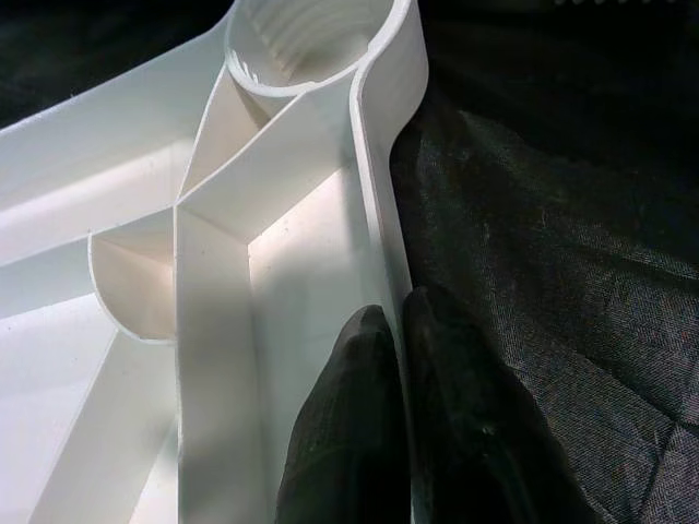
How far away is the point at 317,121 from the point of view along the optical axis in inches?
4.70

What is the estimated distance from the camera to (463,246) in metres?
0.122

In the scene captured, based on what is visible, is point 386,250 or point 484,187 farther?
point 484,187

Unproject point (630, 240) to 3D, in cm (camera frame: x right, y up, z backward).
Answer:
(6.6, 0.5, -10.4)

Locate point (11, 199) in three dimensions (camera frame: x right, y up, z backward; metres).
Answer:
(-0.168, 0.031, -0.217)

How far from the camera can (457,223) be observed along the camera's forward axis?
12.5 centimetres

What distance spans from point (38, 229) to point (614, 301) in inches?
9.29

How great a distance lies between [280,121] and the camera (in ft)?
0.383

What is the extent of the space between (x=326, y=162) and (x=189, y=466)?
0.289 ft

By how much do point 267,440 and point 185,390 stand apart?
2.8cm

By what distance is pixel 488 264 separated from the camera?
11.7 cm

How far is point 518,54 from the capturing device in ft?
0.436

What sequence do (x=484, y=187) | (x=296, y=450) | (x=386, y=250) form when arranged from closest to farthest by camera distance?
(x=296, y=450) → (x=386, y=250) → (x=484, y=187)

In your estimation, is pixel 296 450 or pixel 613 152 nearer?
pixel 296 450

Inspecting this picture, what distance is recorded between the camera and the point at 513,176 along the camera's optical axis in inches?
4.80

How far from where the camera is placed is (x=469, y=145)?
0.429 ft

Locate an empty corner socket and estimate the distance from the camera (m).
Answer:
(312, 37), 0.148 m

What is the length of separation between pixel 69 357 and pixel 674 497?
0.194m
